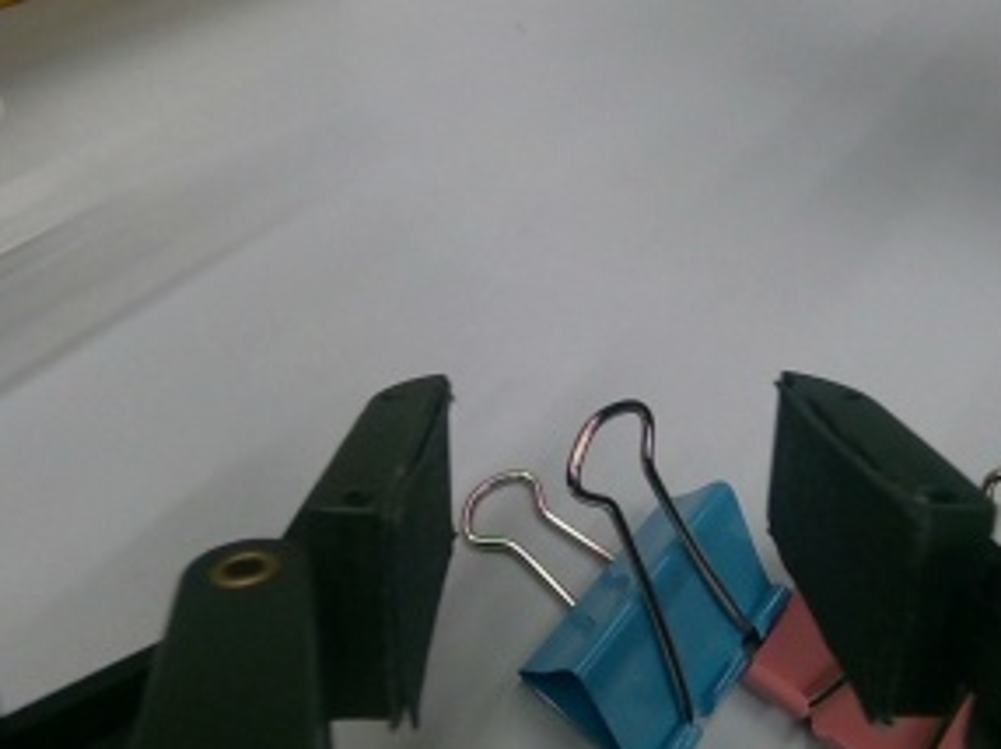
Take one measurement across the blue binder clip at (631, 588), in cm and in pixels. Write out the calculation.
Physical size ~ 5.3 cm
Edges: (511, 473), (731, 683)
Apparent size = sqrt((731 - 511)**2 + (683 - 473)**2) = 304 px
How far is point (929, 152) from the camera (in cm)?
23.2
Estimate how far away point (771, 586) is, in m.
0.133
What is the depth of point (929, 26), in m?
0.281
